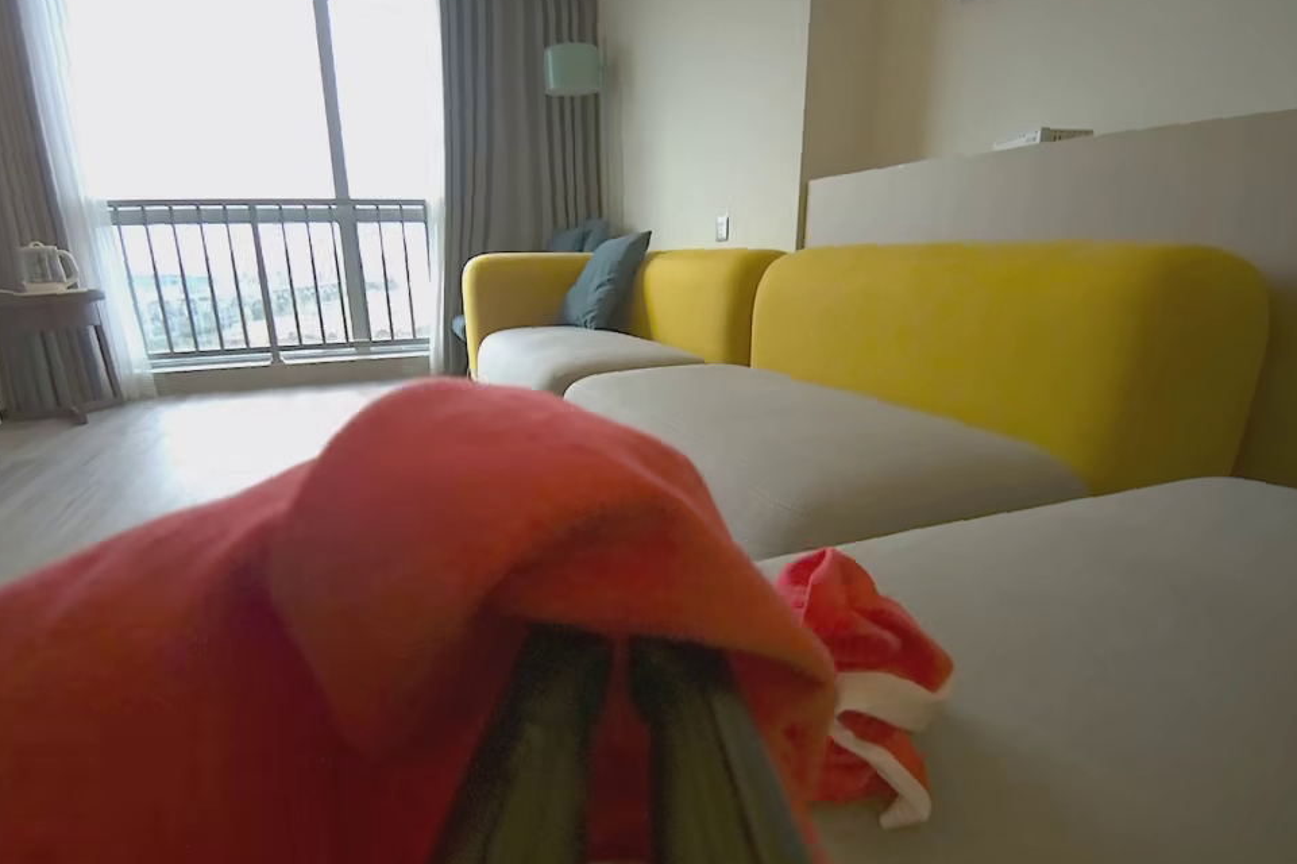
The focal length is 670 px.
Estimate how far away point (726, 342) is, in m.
1.92
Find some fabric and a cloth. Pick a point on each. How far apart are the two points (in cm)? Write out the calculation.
Fabric: pixel (1083, 346), depth ≈ 96.3 cm
Cloth: pixel (891, 660), depth ≈ 31.9 cm
Gap in the image plane ≈ 59.4 cm
Depth gap = 96.3 - 31.9 = 64.4 cm
Distance = sqrt(gap in the image plane^2 + depth gap^2) = sqrt(59.4^2 + 64.4^2) = 87.6 cm
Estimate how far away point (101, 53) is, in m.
3.03
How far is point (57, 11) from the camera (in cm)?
278.9
